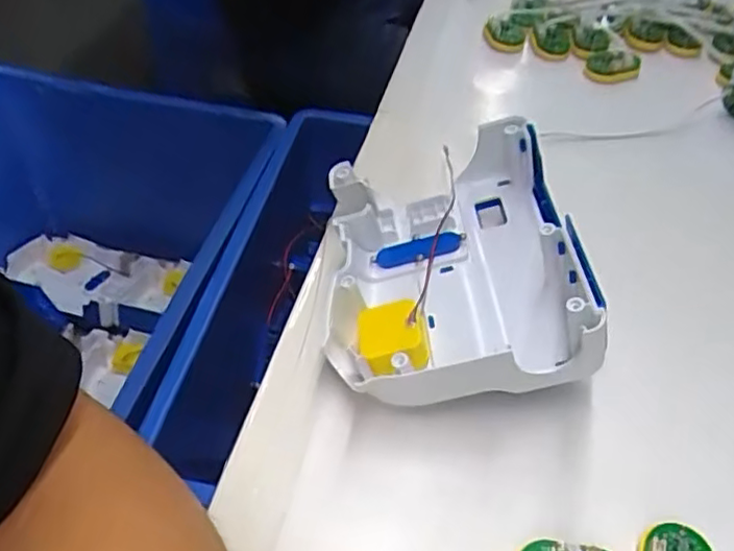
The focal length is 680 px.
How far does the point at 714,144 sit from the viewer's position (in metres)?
0.60

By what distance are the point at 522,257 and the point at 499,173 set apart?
0.06 m

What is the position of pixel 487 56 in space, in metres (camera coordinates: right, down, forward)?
(0.118, -0.213, 0.671)

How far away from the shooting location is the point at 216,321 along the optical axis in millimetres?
874

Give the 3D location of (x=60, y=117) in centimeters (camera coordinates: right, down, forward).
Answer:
(-40.7, -20.9, 93.6)

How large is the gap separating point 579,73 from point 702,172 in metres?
0.15

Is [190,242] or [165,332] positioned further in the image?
[190,242]

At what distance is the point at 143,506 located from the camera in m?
0.28

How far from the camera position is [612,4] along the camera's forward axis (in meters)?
0.69

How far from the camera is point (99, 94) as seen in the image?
0.91m

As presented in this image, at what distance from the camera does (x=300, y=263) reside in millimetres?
865

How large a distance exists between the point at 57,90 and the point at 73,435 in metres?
0.75

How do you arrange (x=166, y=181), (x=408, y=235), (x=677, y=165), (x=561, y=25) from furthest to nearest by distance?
(x=166, y=181) > (x=561, y=25) > (x=677, y=165) > (x=408, y=235)

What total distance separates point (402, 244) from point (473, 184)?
0.307 ft

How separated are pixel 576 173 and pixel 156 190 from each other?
2.052 ft

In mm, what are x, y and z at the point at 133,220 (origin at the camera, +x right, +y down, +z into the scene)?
(-344, -80, 1025)

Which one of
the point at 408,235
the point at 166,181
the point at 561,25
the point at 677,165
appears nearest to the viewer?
the point at 408,235

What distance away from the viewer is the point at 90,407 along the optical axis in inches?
12.10

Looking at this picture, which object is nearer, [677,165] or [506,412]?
[506,412]

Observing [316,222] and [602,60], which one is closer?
[602,60]

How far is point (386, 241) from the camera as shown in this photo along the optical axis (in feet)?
1.47

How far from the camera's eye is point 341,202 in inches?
17.98

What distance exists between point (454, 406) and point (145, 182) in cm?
74.6
